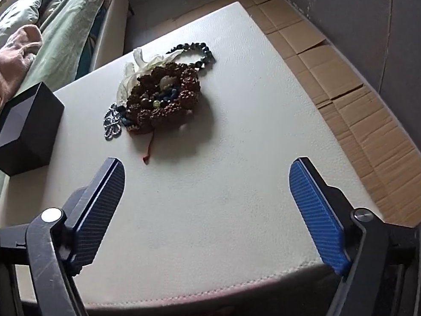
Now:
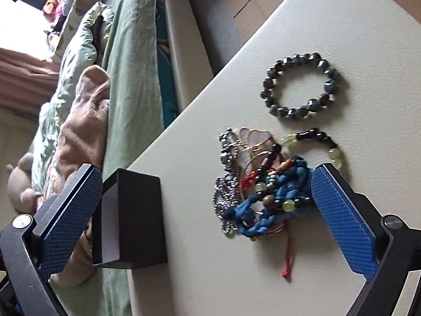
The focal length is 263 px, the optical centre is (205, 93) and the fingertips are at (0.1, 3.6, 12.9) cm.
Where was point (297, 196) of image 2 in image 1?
[164, 102]
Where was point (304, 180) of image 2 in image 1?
[171, 96]
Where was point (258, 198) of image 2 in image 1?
[137, 102]
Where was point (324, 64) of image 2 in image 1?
[206, 48]
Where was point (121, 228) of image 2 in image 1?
[26, 121]
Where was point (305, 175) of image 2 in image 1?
[176, 92]
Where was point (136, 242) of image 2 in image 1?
[33, 135]
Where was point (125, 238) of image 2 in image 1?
[28, 127]
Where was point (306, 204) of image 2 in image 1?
[169, 106]
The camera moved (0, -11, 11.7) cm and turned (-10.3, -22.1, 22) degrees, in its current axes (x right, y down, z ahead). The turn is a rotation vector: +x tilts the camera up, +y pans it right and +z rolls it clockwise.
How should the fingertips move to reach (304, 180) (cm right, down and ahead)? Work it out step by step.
Same point in image 1: (171, 96)
Lens distortion: noticeable, but triangulation still works here
Without the rotation = (171, 96) rotated by (10.3, 22.1, -22) degrees = (266, 41)
Parallax in y = 41 - 180 = -139 px
Pixels from centre = 41 - 93 = -52 px
Depth = (focal length * move down - pixels from centre * move ahead) / parallax = (263 * (-11) - (-52) * 11.7) / (-139) = (-2893 - (-608.4)) / (-139) = -2284.6 / (-139) = 16.4 cm
Right of the camera: about 6.7 cm
Down from the camera: about 5.9 cm
Offset = (right, down, depth) - fingertips = (6.7, 5.9, 16.4) - (0.1, 3.6, 12.9) = (6.6, 2.3, 3.5) cm
Would closing now pinch that exact spot? no
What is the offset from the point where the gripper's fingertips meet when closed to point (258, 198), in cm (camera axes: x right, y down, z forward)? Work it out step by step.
Same point in image 1: (137, 102)
Lens distortion: noticeable, but triangulation still works here
Without the rotation = (137, 102) rotated by (10.3, 22.1, -22) degrees = (237, 61)
Parallax in y = 61 - 198 = -137 px
Pixels from centre = 61 - 93 = -32 px
Depth = (focal length * move down - pixels from centre * move ahead) / parallax = (263 * (-11) - (-32) * 11.7) / (-137) = (-2893 - (-374.4)) / (-137) = -2518.6 / (-137) = 18.4 cm
Right of the camera: about 4.0 cm
Down from the camera: about 8.0 cm
Offset = (right, down, depth) - fingertips = (4.0, 8.0, 18.4) - (0.1, 3.6, 12.9) = (3.9, 4.4, 5.5) cm
Would closing now pinch that exact spot? no
